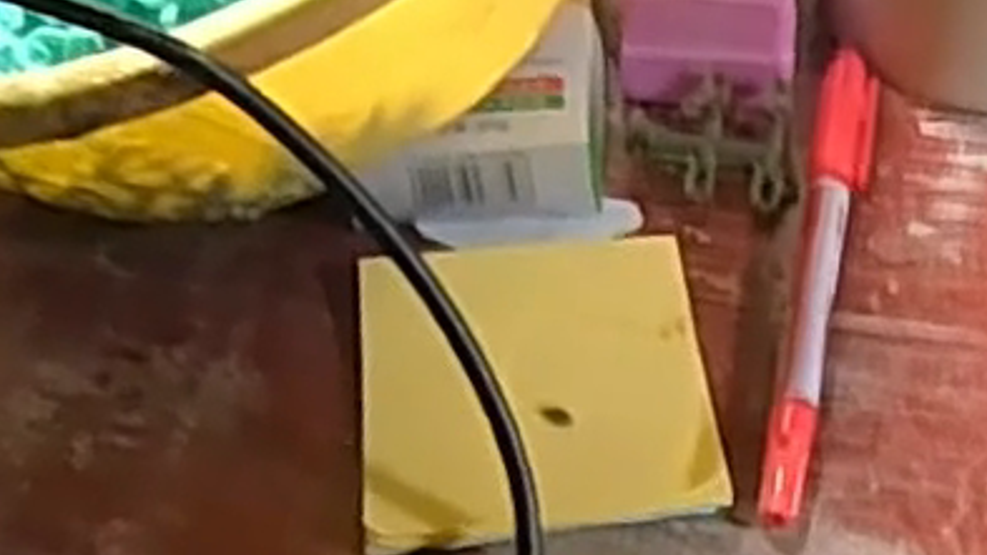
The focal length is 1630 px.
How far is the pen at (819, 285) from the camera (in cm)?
38.0
